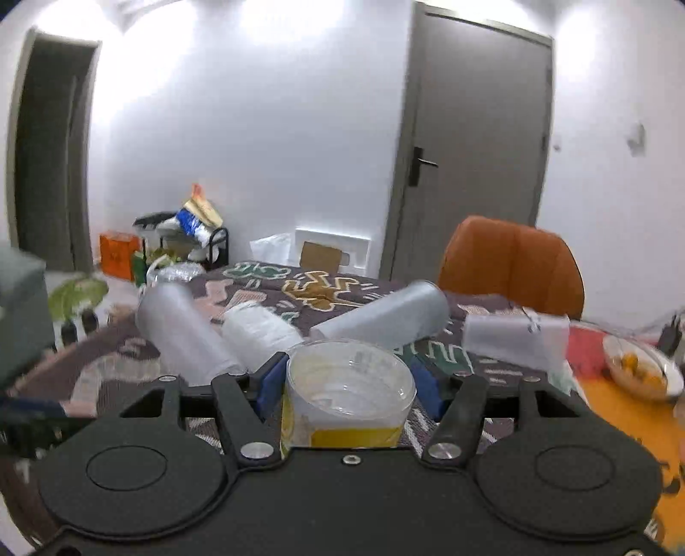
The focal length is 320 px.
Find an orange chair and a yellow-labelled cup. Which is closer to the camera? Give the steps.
Orange chair: at (509, 261), depth ≈ 86.3 cm
Yellow-labelled cup: at (346, 398), depth ≈ 10.8 cm
Compare the depths: 10.8 < 86.3
Answer: yellow-labelled cup
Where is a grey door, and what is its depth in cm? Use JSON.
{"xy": [475, 141], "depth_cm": 158.4}
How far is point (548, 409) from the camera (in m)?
0.073
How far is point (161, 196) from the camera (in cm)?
198.1
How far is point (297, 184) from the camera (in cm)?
183.0
